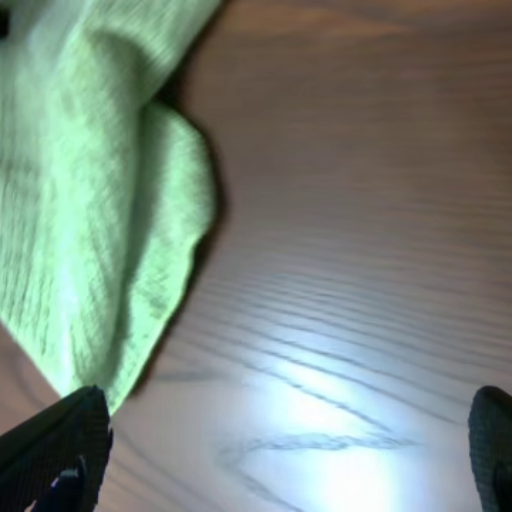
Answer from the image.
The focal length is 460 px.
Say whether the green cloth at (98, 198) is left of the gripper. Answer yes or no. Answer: yes
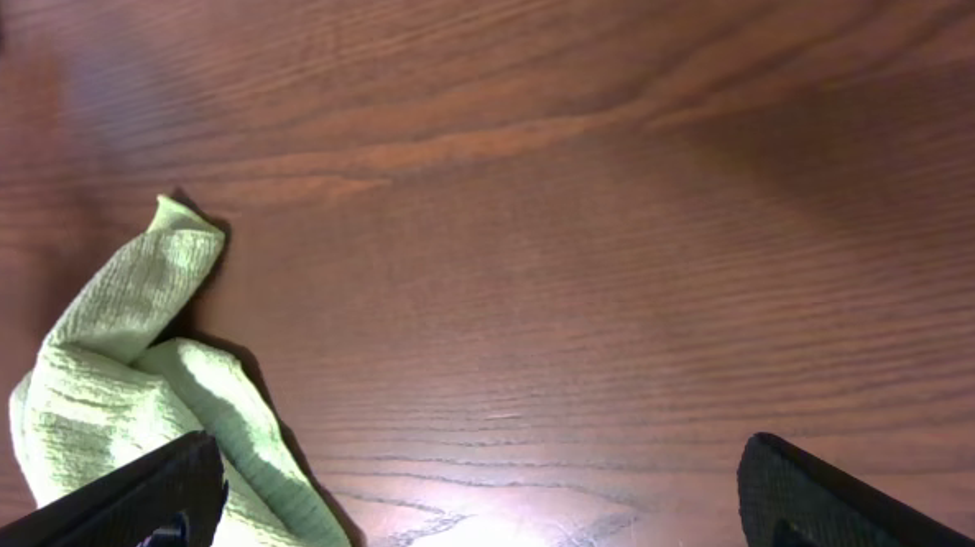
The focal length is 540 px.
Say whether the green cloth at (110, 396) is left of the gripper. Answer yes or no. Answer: yes
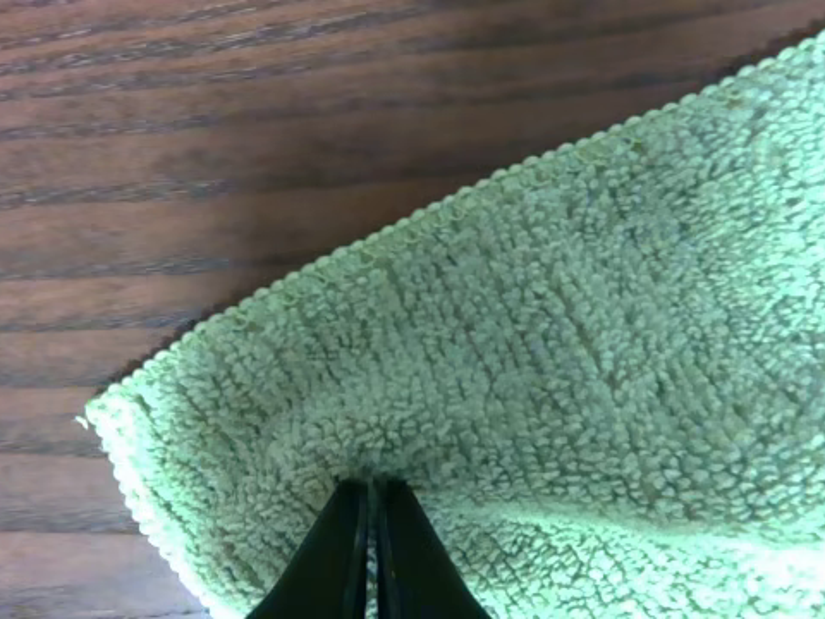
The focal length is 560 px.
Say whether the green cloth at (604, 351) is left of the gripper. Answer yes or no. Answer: no
